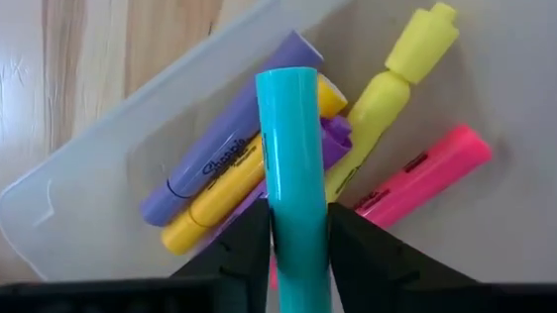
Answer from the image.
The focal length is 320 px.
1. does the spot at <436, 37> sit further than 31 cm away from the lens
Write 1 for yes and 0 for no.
0
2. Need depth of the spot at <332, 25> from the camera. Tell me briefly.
Roughly 14.0 cm.
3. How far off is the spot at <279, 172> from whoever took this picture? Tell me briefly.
Depth: 9.3 cm.
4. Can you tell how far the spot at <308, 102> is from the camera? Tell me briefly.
It's about 9.2 cm away.
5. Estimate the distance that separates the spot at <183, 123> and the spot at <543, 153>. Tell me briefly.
Looks like 17.2 cm.
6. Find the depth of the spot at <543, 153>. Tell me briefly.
It's 14.8 cm away.
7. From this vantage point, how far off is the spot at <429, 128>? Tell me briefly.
It's roughly 15.0 cm from the lens.
